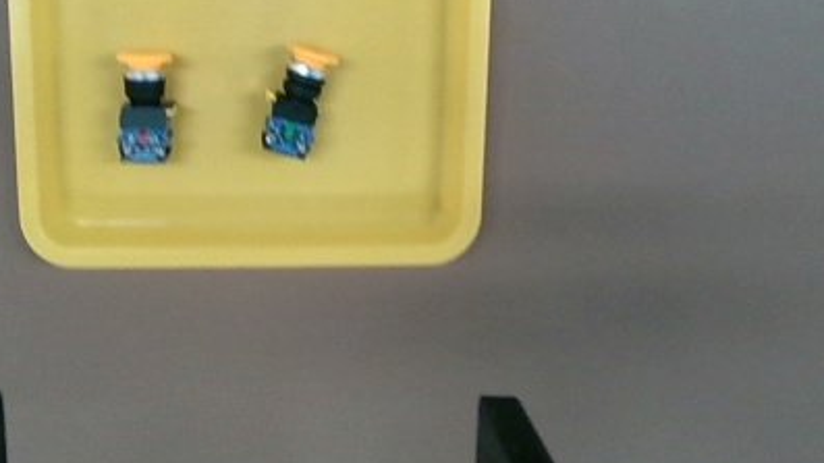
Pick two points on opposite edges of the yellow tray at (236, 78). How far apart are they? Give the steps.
True span ≈ 33.3 cm
Endpoints: (13, 78), (484, 78)
Span in pixels = 484 − 13 = 471 px
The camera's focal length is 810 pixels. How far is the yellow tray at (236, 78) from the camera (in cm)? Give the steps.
Distance from the camera = focal length × true span / span in pixels = 810 × 33.3 / 471 = 57.3 cm
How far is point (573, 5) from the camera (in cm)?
59.3
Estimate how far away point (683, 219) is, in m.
0.625
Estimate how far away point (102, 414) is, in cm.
63.3
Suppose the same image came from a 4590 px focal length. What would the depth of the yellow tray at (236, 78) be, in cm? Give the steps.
Distance from the camera = focal length × true span / span in pixels = 4590 × 33.3 / 471 = 324.5 cm
